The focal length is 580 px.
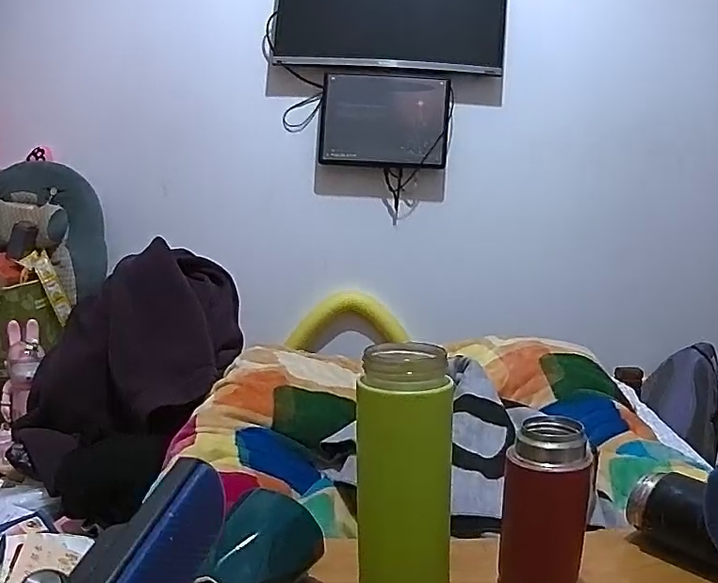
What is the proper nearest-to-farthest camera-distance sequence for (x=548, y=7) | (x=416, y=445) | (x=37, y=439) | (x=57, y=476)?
(x=416, y=445)
(x=57, y=476)
(x=37, y=439)
(x=548, y=7)

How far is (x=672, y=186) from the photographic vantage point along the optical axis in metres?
1.836

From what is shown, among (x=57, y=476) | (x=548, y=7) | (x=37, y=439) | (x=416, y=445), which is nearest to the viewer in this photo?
(x=416, y=445)

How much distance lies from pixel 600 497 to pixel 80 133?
1.945 metres

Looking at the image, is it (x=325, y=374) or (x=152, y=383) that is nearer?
(x=152, y=383)

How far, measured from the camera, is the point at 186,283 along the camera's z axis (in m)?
1.056

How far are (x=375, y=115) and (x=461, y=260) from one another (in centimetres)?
55.5

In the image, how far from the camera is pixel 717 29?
1.729 metres

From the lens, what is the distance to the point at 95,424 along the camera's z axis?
94.8cm

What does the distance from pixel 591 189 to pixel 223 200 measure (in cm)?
124.3

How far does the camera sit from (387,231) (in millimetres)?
1894

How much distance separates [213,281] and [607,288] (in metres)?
1.381

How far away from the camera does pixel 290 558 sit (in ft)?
1.144

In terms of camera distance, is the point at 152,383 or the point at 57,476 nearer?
the point at 57,476

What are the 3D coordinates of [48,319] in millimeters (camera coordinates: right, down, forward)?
(-962, 81, 1596)

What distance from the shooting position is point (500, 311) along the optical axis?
192.9 cm

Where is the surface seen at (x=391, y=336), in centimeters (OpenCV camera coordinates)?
(10.7, 15.0, 192.3)

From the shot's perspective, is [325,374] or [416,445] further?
[325,374]

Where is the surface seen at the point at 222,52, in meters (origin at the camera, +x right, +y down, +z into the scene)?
(-0.482, -0.793, 1.801)

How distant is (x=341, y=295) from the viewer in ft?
6.317

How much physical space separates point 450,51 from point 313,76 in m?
0.453

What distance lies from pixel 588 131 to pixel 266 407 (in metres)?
1.484

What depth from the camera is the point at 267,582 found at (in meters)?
0.324
